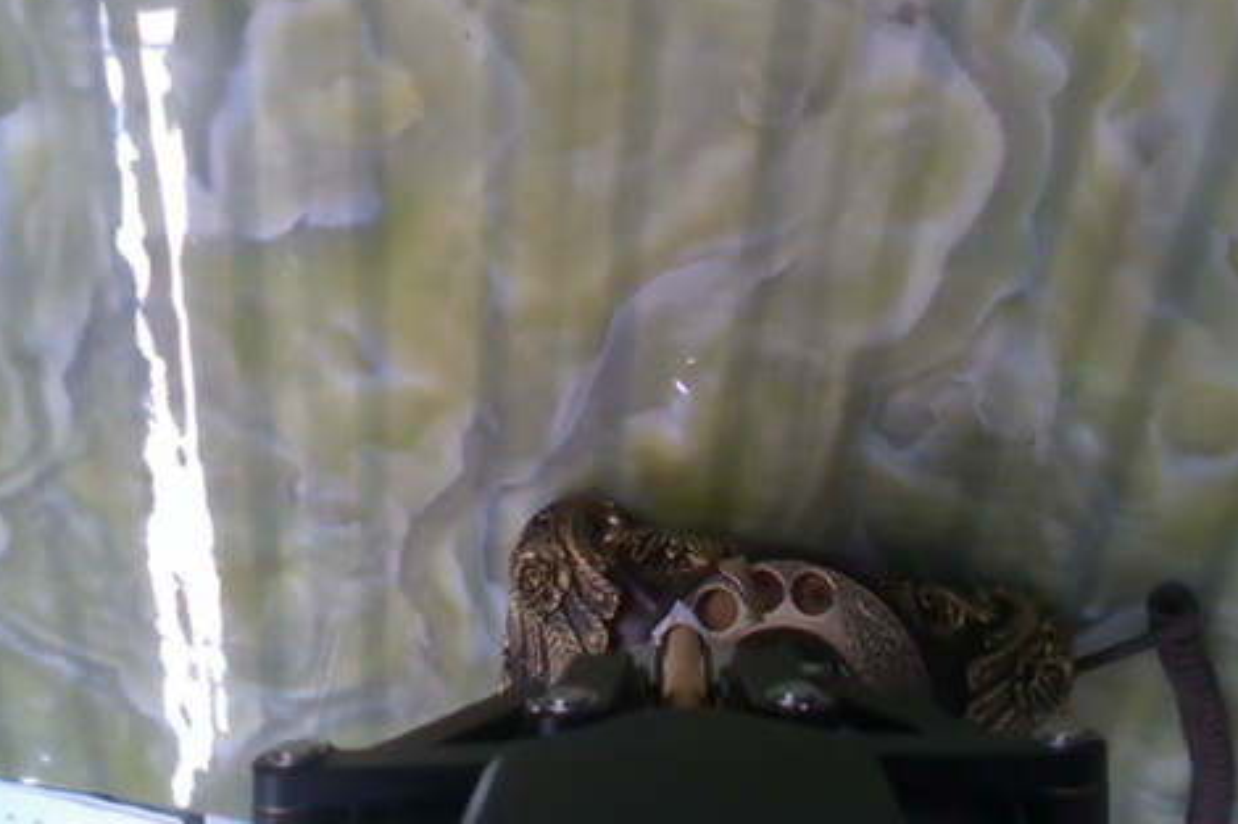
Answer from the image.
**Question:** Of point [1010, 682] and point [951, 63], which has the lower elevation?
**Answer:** point [951, 63]

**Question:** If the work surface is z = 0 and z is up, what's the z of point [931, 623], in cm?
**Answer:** around 3.3 cm

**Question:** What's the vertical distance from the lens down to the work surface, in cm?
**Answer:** around 32.7 cm

